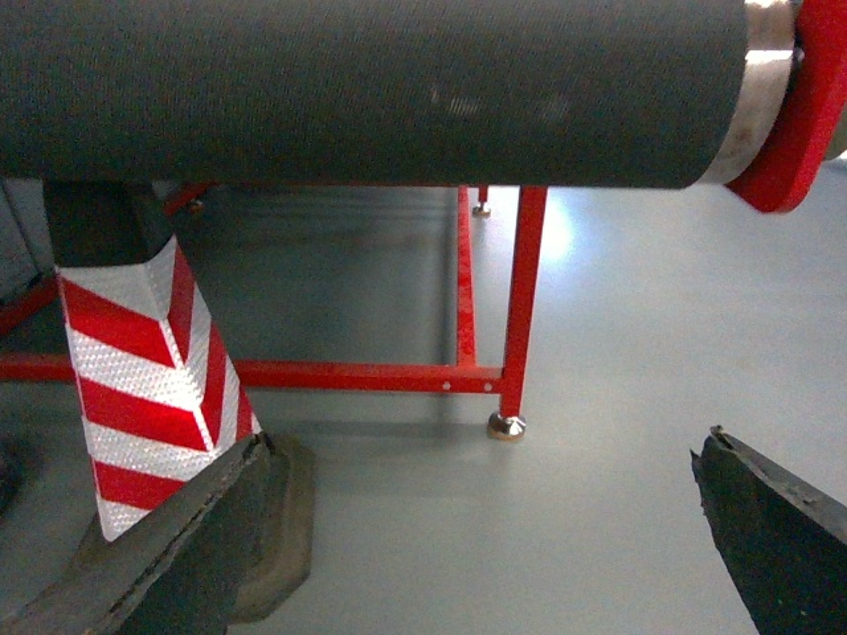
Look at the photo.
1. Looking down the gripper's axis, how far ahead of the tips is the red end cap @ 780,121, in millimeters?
Around 169 mm
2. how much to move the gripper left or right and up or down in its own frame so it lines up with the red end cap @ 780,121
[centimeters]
14.0 cm right, 3.4 cm up
